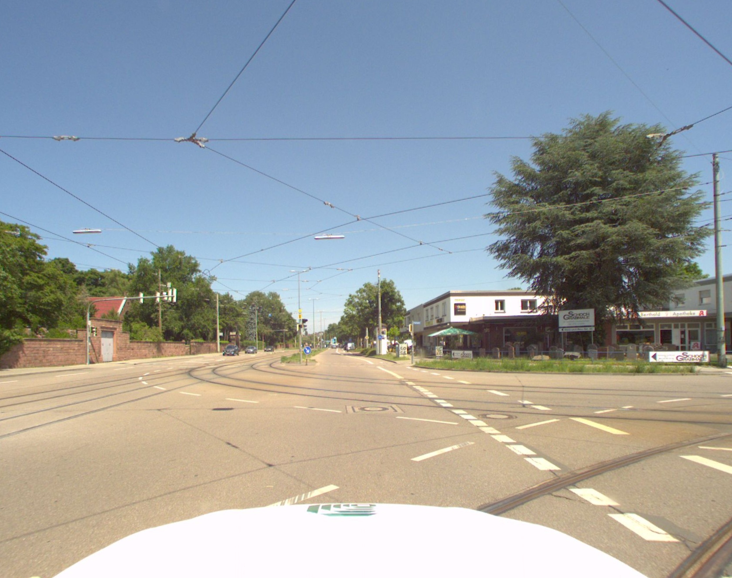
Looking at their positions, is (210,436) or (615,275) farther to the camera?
(615,275)

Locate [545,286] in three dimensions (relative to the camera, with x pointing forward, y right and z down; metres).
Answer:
(33.42, 13.40, -0.03)

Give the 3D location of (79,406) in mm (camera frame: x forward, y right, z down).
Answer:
(9878, -7191, 2887)

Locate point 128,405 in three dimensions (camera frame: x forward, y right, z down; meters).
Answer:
(9.08, -5.44, 2.63)

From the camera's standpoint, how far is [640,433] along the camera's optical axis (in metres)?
6.96

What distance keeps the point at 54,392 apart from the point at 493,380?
53.0 feet

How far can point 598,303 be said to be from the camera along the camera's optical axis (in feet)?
106

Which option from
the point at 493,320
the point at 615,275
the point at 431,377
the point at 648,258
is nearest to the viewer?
the point at 431,377

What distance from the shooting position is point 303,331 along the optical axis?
3430 cm

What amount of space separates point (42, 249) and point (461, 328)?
41471 millimetres

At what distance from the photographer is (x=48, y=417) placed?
8.16 metres

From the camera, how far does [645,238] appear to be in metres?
28.8

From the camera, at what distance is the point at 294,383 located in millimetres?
16180

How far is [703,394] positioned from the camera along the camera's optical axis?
1248 centimetres

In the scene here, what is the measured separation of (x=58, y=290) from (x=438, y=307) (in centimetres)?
3907

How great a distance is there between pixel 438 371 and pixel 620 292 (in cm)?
1639

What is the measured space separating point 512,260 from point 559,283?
4.05m

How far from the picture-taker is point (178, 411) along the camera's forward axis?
28.9ft

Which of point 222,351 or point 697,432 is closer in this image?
point 697,432

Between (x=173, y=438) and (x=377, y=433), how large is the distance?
10.5 ft

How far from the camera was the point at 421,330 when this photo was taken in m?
61.3

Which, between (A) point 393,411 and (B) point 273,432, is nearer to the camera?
(B) point 273,432

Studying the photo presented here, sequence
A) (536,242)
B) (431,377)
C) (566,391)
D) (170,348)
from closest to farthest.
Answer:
(566,391), (431,377), (536,242), (170,348)
